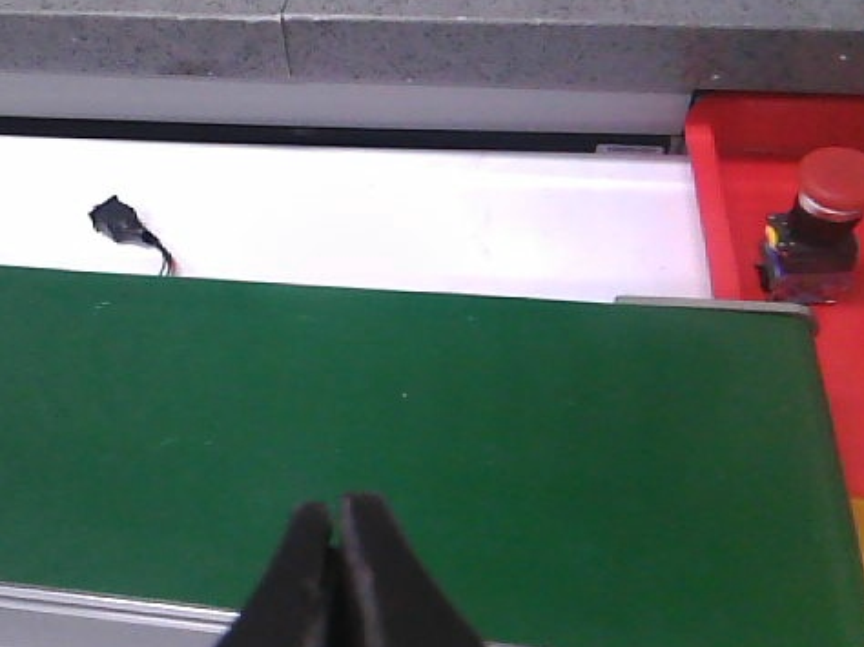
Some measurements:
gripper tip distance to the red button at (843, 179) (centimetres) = 35.9
